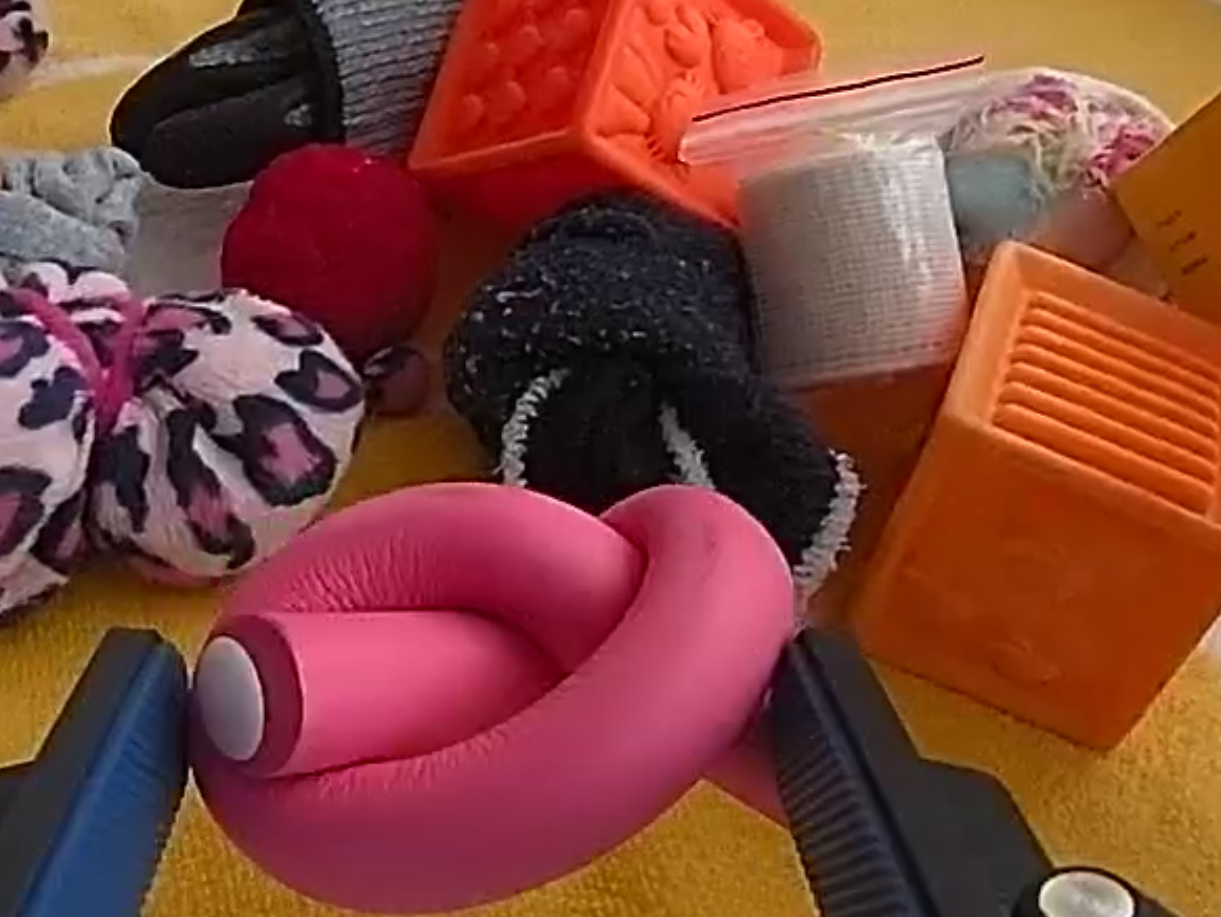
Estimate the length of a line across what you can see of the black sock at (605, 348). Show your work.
Real size ≈ 5.9 cm
Edge pixels: (469, 294), (822, 435)
Size in the image = √((822 − 469)² + (435 − 294)²) = 380 px
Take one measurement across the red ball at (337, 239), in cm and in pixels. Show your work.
Real size ≈ 3.9 cm
Edge pixels: (247, 188), (431, 293)
Size in the image = √((431 − 247)² + (293 − 188)²) = 212 px
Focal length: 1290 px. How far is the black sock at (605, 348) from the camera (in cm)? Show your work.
Distance = focal length × real size ÷ size in the image = 1290 × 5.9 ÷ 380 = 20.0 cm
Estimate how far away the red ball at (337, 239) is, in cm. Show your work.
Distance = focal length × real size ÷ size in the image = 1290 × 3.9 ÷ 212 = 23.7 cm
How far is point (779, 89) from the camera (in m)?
0.231
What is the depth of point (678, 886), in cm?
16.8
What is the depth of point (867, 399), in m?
0.206
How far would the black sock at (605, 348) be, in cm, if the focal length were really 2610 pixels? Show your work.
Distance = focal length × real size ÷ size in the image = 2610 × 5.9 ÷ 380 = 40.5 cm
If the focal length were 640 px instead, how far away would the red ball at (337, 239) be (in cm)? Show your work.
Distance = focal length × real size ÷ size in the image = 640 × 3.9 ÷ 212 = 11.8 cm
